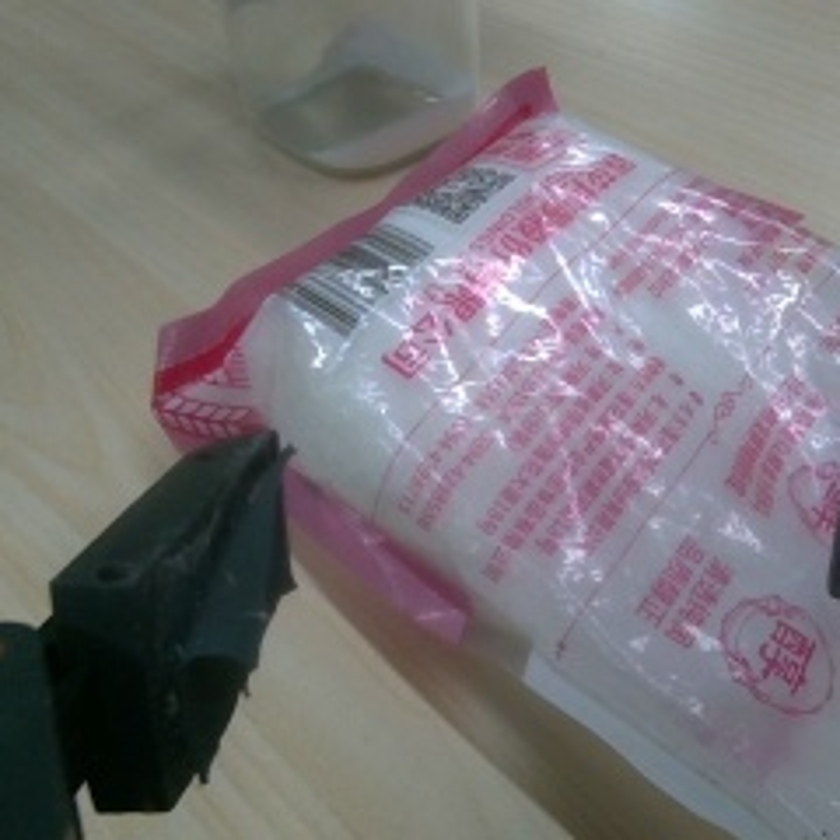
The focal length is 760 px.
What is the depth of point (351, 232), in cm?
17.1
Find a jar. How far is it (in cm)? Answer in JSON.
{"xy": [351, 68], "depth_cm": 23.5}
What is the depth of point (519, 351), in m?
0.15
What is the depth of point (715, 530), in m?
0.14
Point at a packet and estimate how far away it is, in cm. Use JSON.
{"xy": [568, 362], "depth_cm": 14.6}
